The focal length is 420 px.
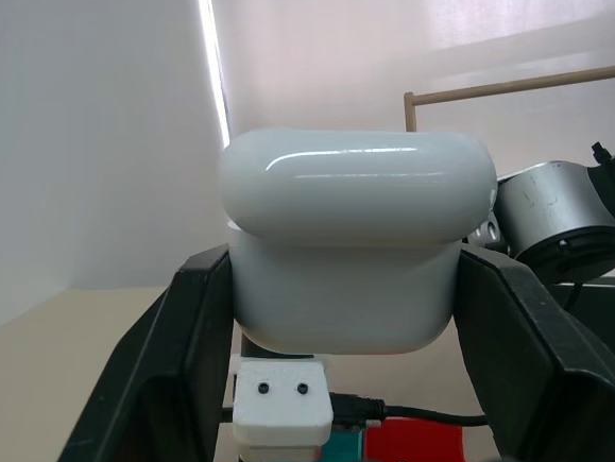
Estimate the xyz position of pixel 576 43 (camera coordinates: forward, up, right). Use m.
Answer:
(0.853, 0.385, 0.550)

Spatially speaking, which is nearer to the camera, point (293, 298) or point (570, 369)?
point (570, 369)

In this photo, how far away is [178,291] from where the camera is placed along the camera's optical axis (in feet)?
0.25

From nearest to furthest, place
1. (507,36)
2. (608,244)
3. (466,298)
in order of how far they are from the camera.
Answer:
(466,298) → (608,244) → (507,36)

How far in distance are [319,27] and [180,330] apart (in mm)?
994

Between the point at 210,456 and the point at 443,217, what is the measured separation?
2.34 inches

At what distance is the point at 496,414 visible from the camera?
7.2 cm

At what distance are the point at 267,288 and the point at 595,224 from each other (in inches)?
9.26

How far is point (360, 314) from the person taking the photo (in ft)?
0.30

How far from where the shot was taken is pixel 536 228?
0.831 ft

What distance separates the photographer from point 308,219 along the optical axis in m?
0.07

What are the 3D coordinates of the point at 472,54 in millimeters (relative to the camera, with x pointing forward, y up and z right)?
(893, 378, 352)

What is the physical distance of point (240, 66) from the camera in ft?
3.22

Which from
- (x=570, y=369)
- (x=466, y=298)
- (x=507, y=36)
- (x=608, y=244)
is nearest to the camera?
(x=570, y=369)

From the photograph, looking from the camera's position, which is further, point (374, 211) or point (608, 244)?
point (608, 244)

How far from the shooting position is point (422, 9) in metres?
0.90

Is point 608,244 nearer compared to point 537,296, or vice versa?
point 537,296

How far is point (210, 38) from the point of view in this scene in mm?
949

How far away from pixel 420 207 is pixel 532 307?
24mm

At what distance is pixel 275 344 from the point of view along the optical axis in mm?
95

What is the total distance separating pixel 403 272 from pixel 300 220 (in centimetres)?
2.6

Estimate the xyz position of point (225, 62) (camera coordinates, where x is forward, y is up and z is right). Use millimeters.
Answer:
(984, 400, -192)

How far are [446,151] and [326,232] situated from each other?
2.6cm
